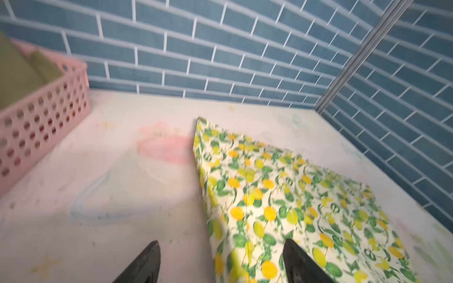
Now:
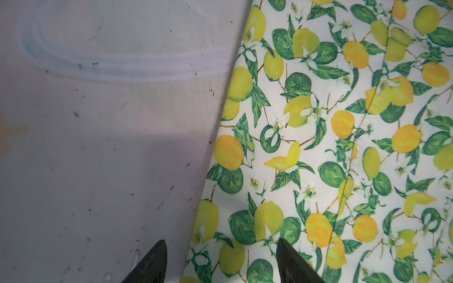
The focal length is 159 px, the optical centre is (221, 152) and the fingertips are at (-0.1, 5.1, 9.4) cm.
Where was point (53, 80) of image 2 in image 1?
[83, 228]
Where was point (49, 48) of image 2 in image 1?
[84, 212]
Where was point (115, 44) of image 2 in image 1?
[119, 203]
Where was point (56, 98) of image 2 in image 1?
[83, 237]
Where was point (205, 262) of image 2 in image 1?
out of view
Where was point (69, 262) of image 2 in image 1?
out of view
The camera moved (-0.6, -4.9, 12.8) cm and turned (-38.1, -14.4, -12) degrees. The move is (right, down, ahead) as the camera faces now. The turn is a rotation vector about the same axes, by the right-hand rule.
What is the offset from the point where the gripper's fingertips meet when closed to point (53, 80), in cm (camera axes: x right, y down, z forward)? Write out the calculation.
In image 1: (83, 228)
Lens distortion: small
With the camera's turn undone = (83, 228) rotated by (38.1, 14.4, 12) degrees = (144, 93)
Parallax in x = 144 - 53 = 91 px
Pixels from centre = 144 - 221 = -77 px
Depth = (focal length * move right - pixels from centre * move ahead) / parallax = (159 * (-0.6) - (-77) * 12.8) / 91 = (-95.4 - (-985.6)) / 91 = 890.2 / 91 = 9.8 cm
Right of the camera ≈ -10.4 cm
Down from the camera ≈ -4.2 cm
Offset = (right, down, depth) - fingertips = (-10.4, -4.2, 9.8) - (-0.1, 5.1, 9.4) = (-10.3, -9.3, 0.4) cm
Between the fingers? no
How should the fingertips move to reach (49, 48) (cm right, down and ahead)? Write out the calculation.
In image 1: (84, 212)
Lens distortion: small
With the camera's turn undone = (84, 212) rotated by (38.1, 14.4, 12) degrees = (142, 79)
Parallax in x = 142 - 49 = 93 px
Pixels from centre = 142 - 221 = -79 px
Depth = (focal length * move right - pixels from centre * move ahead) / parallax = (159 * (-0.6) - (-79) * 12.8) / 93 = (-95.4 - (-1011.2)) / 93 = 915.8 / 93 = 9.8 cm
Right of the camera ≈ -10.6 cm
Down from the camera ≈ -6.1 cm
Offset = (right, down, depth) - fingertips = (-10.6, -6.1, 9.8) - (-0.1, 5.1, 9.4) = (-10.5, -11.2, 0.4) cm
Between the fingers? no
